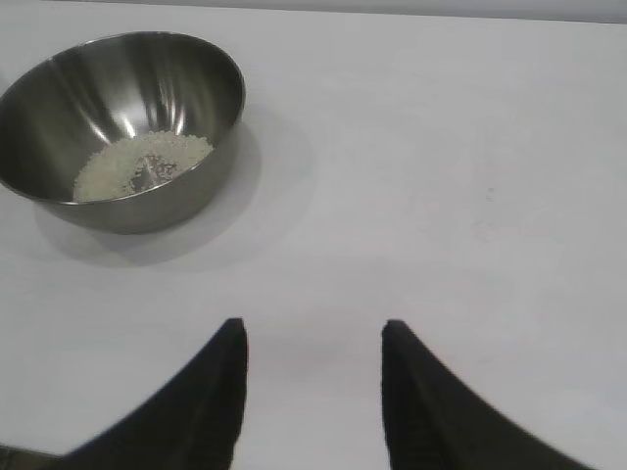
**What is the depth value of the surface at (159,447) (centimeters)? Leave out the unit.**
6.9

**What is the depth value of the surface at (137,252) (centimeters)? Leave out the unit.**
42.1

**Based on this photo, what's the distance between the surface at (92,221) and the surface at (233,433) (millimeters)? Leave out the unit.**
321

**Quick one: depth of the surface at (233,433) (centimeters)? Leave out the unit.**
10.6

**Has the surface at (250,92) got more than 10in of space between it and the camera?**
yes

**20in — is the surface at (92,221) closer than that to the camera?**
yes

